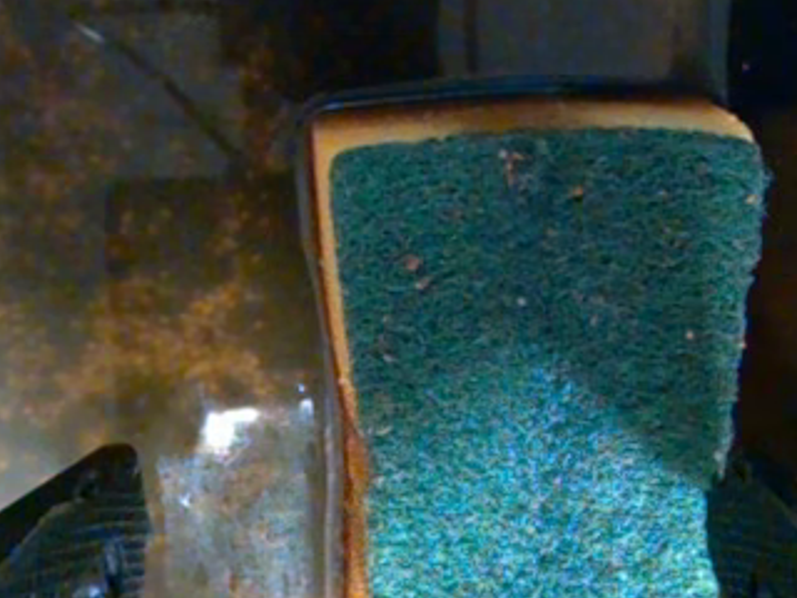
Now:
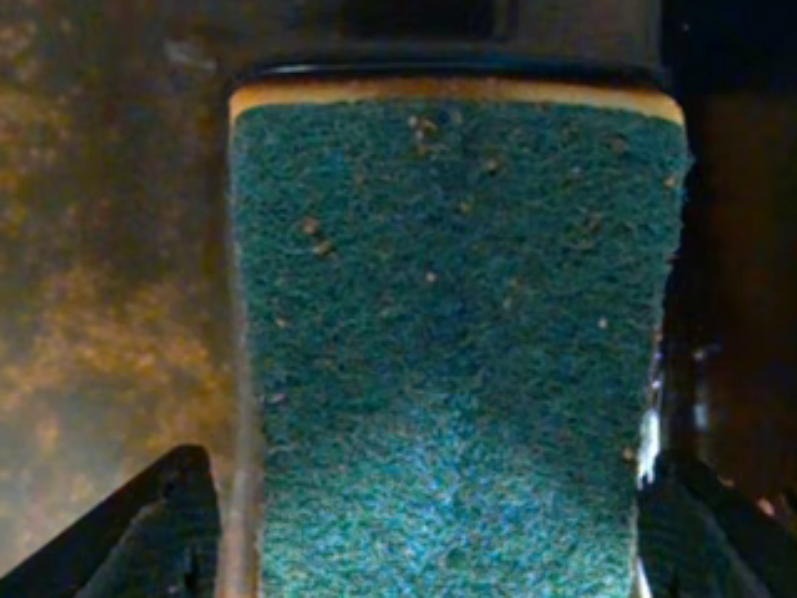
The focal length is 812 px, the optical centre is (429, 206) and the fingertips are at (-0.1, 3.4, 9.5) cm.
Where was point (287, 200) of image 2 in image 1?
[390, 240]
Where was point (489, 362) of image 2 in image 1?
[576, 377]
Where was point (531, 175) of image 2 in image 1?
[617, 199]
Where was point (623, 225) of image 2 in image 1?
[707, 242]
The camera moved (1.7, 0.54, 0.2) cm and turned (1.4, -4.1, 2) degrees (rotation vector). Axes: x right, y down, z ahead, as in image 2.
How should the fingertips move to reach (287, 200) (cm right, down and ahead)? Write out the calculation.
In image 1: (390, 240)
Lens distortion: small
With the camera's turn undone = (390, 240) rotated by (-1.4, 4.1, -2) degrees = (450, 260)
Parallax in x = 450 - 287 = 163 px
Pixels from centre = 450 - 429 = 21 px
Depth = (focal length · move right - pixels from centre · move ahead) / parallax = (812 · 1.7 - 21 · 0.2) / 163 = (1380.4 - 4.2) / 163 = 1376.2 / 163 = 8.4 cm
Right of the camera = (x - centre x) · depth / focal length = (287 - 429) · 8.4 / 812 = -1.5 cm
Down from the camera = (y - centre y) · depth / focal length = (200 - 206) · 8.4 / 812 = -0.1 cm
From the fingertips = (right, down, depth) - fingertips = (-1.5, -0.1, 8.4) - (-0.1, 3.4, 9.5) = (-1.4, -3.5, -1.1) cm
Between the fingers? no
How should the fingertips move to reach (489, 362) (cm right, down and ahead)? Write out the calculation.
In image 1: (576, 377)
Lens distortion: small
With the camera's turn undone = (576, 377) rotated by (-1.4, 4.1, -2) degrees = (644, 394)
Parallax in x = 644 - 489 = 155 px
Pixels from centre = 644 - 429 = 215 px
Depth = (focal length · move right - pixels from centre · move ahead) / parallax = (812 · 1.7 - 215 · 0.2) / 155 = (1380.4 - 43) / 155 = 1337.4 / 155 = 8.6 cm
Right of the camera = (x - centre x) · depth / focal length = (489 - 429) · 8.6 / 812 = 0.6 cm
Down from the camera = (y - centre y) · depth / focal length = (362 - 206) · 8.6 / 812 = 1.7 cm
From the fingertips = (right, down, depth) - fingertips = (0.6, 1.7, 8.6) - (-0.1, 3.4, 9.5) = (0.7, -1.7, -0.9) cm
Between the fingers? no
